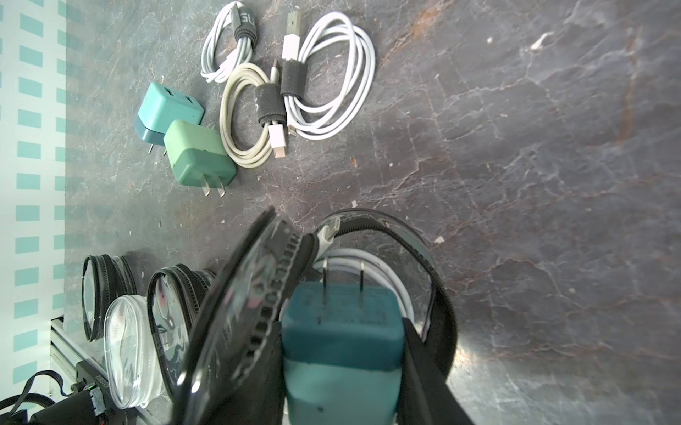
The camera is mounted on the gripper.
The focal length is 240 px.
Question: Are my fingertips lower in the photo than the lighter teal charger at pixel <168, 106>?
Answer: yes

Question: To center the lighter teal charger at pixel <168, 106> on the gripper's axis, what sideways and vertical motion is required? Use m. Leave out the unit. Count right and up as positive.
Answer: [-0.146, +0.068]

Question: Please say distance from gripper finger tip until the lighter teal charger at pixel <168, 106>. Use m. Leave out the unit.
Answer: 0.225

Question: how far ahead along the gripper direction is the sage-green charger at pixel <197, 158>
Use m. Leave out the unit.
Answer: 0.111

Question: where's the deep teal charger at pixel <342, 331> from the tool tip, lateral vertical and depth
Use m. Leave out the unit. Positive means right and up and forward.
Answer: [+0.002, +0.020, -0.011]

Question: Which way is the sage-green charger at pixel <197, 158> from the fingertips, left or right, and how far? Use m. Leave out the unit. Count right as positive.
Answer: -0.105

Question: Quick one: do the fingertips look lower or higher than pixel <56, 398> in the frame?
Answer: higher

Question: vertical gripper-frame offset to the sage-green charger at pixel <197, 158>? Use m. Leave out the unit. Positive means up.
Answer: +0.038

